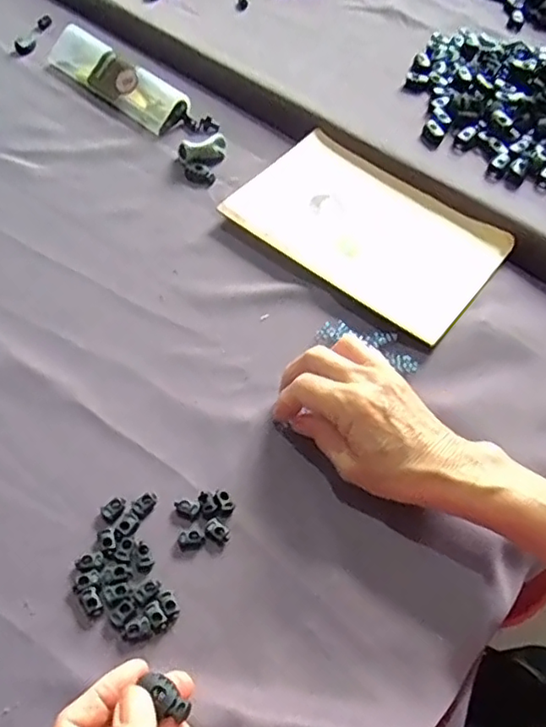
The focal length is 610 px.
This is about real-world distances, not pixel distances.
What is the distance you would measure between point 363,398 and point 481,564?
5.16 inches

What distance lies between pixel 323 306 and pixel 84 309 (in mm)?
182

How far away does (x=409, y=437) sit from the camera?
35.4 cm

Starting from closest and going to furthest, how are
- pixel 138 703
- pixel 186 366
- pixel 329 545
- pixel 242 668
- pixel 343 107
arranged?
pixel 138 703 → pixel 242 668 → pixel 329 545 → pixel 186 366 → pixel 343 107

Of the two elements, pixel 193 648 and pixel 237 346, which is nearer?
pixel 193 648

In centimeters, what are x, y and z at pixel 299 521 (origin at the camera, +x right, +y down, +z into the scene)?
(1.6, 9.8, 37.6)

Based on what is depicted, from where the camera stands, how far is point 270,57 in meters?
0.628

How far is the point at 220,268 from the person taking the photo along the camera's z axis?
1.629 feet

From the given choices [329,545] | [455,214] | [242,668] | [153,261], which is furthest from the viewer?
[455,214]

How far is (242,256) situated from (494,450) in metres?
0.254

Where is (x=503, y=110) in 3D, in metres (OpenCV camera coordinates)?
(0.215, -0.237, 0.586)

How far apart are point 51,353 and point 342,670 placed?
279 millimetres

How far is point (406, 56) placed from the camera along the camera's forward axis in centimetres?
65.3

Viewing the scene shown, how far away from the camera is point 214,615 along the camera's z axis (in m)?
0.341

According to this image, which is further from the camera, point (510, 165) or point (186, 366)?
point (510, 165)

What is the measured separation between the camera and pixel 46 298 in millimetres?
456

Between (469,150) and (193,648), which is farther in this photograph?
(469,150)

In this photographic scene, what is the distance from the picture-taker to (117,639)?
329mm

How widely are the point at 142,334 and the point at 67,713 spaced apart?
25.1 centimetres

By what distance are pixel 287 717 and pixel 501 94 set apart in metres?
0.572

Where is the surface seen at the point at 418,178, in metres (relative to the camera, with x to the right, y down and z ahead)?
(0.130, -0.165, 0.555)

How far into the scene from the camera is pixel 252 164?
22.30 inches

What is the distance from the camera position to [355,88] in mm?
619
